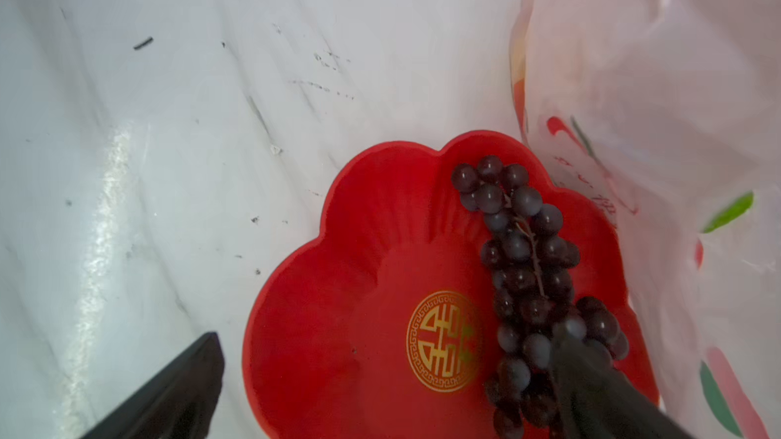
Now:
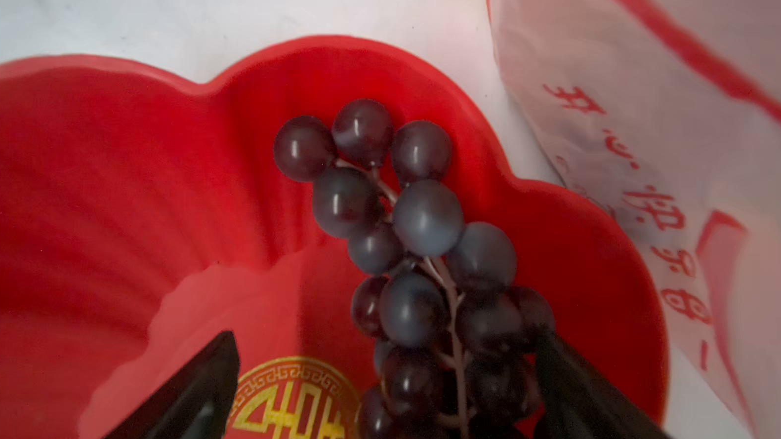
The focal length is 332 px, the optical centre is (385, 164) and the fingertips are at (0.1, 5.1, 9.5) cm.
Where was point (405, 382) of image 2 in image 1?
[520, 276]
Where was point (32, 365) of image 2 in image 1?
[339, 288]
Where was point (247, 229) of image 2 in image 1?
[423, 221]
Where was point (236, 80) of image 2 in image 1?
[449, 149]
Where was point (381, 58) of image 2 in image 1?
[497, 138]
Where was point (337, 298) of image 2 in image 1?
[459, 258]
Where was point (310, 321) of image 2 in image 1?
[448, 271]
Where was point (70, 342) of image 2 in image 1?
[352, 278]
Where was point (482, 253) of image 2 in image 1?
[551, 214]
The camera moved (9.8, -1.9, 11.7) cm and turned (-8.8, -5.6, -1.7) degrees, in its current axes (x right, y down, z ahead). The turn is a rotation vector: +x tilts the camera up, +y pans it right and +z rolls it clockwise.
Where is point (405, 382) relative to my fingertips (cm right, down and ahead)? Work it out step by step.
Same point in image 1: (520, 276)
Lens distortion: small
With the camera's turn undone = (520, 276) rotated by (8.8, 5.6, 1.7) degrees = (550, 230)
Parallax in y = 230 - 382 = -152 px
Pixels from centre = 230 - 164 = 66 px
Depth = (focal length * move down - pixels from centre * move ahead) / parallax = (332 * (-1.9) - 66 * 11.7) / (-152) = (-630.8 - 772.2) / (-152) = -1403 / (-152) = 9.2 cm
Right of the camera ≈ 0.6 cm
Down from the camera ≈ 5.6 cm
Offset = (right, down, depth) - fingertips = (0.6, 5.6, 9.2) - (0.1, 5.1, 9.5) = (0.5, 0.5, -0.3) cm
Between the fingers? yes
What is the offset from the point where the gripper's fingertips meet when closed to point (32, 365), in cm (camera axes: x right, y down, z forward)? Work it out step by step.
Same point in image 1: (339, 288)
Lens distortion: small
With the camera's turn undone = (339, 288) rotated by (8.8, 5.6, 1.7) degrees = (370, 231)
Parallax in x = 370 - 32 = 338 px
Pixels from centre = 370 - 385 = -15 px
Depth = (focal length * move right - pixels from centre * move ahead) / parallax = (332 * 9.8 - (-15) * 11.7) / 338 = (3253.6 - (-175.5)) / 338 = 3429.1 / 338 = 10.1 cm
Right of the camera ≈ -10.7 cm
Down from the camera ≈ 5.7 cm
Offset = (right, down, depth) - fingertips = (-10.7, 5.7, 10.1) - (0.1, 5.1, 9.5) = (-10.8, 0.6, 0.6) cm
Between the fingers? no
